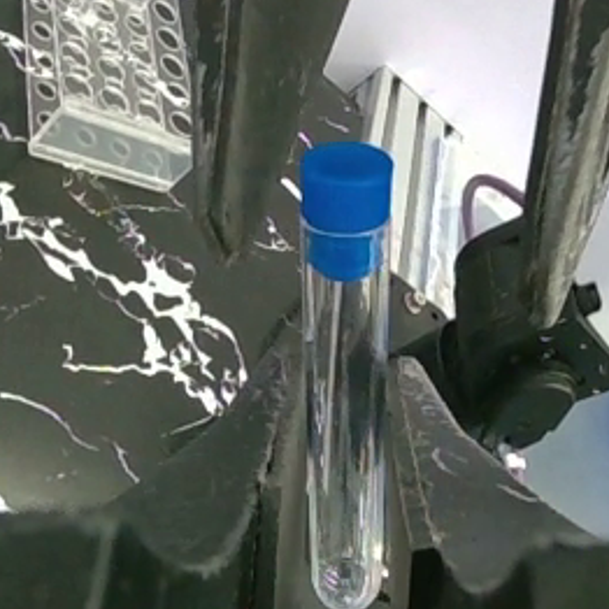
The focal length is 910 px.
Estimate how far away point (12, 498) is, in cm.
32.9
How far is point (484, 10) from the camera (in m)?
0.67
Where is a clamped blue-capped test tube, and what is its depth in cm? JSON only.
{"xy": [345, 324], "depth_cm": 12.9}
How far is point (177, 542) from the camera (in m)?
0.07
